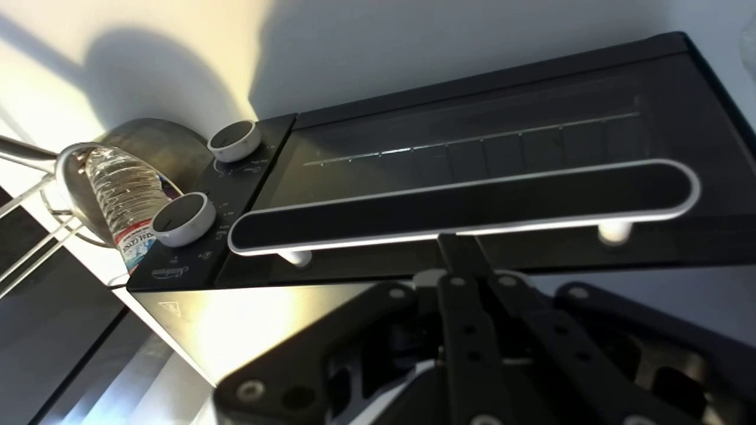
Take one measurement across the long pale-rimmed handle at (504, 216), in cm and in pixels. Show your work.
Physical size ≈ 20.3 cm
Edge pixels: (229, 248), (700, 194)
Apparent size = √((700 - 229)² + (248 - 194)²) = 474 px
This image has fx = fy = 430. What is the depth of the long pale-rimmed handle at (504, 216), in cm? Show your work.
Distance from the camera = focal length × physical size / apparent size = 430 × 20.3 / 474 = 18.4 cm
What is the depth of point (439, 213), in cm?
18.6
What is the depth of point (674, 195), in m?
0.154
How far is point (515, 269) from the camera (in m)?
0.200
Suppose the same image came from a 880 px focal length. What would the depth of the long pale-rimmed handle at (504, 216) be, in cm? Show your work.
Distance from the camera = focal length × physical size / apparent size = 880 × 20.3 / 474 = 37.7 cm
